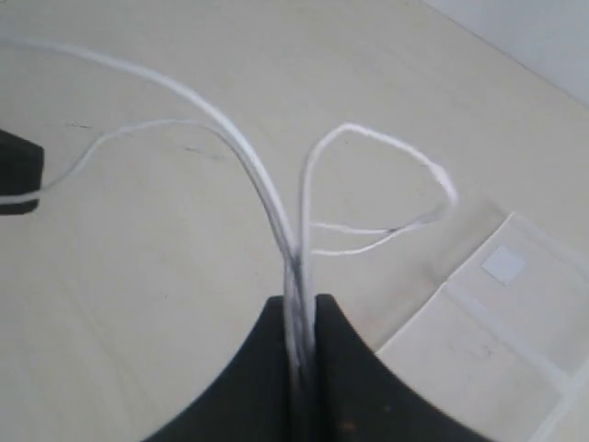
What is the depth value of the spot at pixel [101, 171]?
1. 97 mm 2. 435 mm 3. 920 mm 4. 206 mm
2.
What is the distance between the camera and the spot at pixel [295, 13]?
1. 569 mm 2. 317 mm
1.
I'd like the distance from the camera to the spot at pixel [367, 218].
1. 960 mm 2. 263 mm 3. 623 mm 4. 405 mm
4.
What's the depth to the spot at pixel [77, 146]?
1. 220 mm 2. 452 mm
2.
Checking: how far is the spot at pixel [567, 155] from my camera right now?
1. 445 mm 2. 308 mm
1.
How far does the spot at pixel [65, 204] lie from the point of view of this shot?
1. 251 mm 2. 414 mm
2.
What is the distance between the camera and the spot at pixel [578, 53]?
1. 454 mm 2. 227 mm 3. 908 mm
1.
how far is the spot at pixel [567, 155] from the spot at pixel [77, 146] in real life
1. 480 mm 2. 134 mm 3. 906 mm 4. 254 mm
1.
